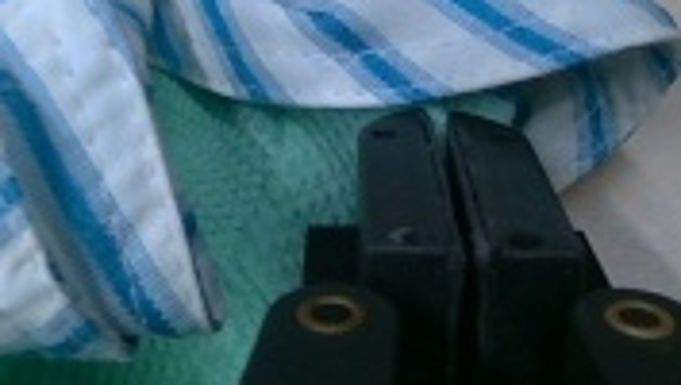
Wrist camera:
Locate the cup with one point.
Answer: not visible
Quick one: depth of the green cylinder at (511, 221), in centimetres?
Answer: can't see any green cylinder
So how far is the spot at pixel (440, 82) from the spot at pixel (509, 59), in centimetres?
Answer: approximately 0.8 cm
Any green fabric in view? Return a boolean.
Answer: true
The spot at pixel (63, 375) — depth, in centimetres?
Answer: approximately 9.6 cm
